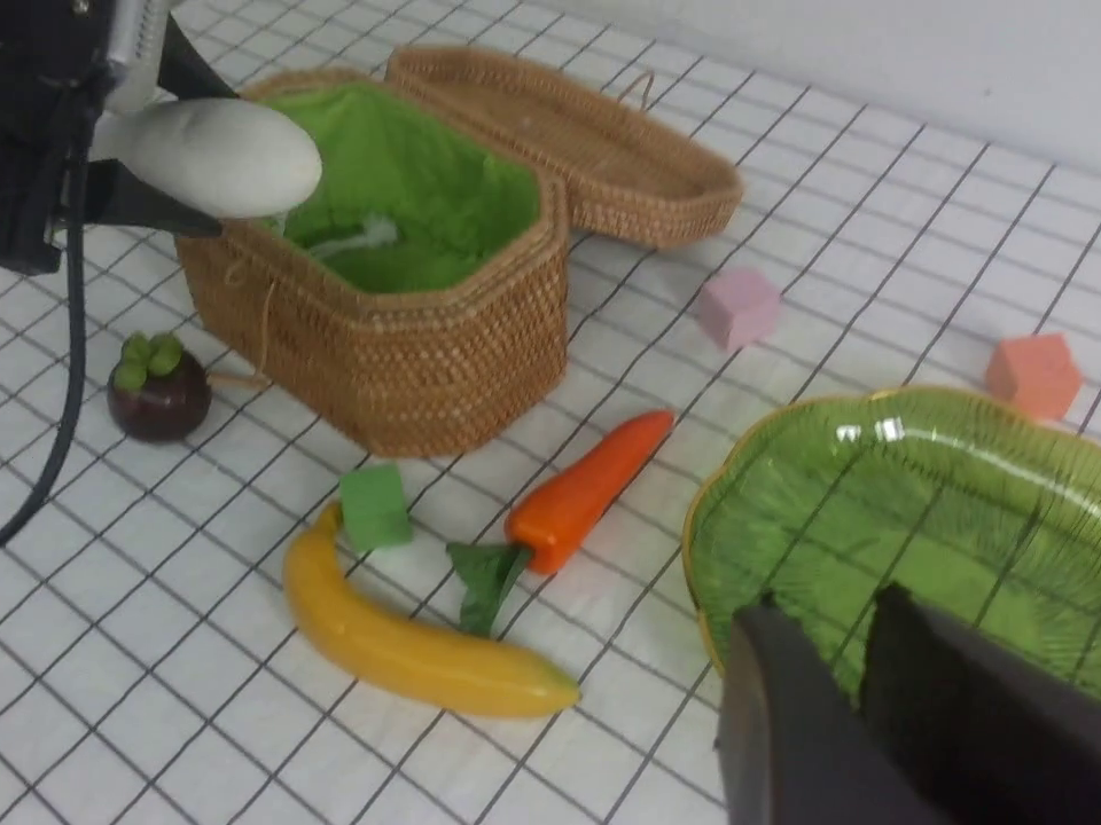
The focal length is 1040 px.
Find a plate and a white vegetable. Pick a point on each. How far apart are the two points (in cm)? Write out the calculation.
Plate: pixel (902, 485), depth ≈ 59.2 cm
White vegetable: pixel (213, 150), depth ≈ 42.2 cm
Offset across the image ≈ 38.4 cm
Depth offset = 59.2 − 42.2 = 17.0 cm
Straight-line distance = √(offset across the image² + depth offset²) = √(38.4² + 17.0²) = 42.0 cm
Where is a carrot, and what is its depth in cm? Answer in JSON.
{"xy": [555, 517], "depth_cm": 56.5}
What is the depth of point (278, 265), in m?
0.597
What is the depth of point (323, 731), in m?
0.535
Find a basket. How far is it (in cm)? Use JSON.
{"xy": [596, 150], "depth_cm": 77.4}
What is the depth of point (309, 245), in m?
0.756
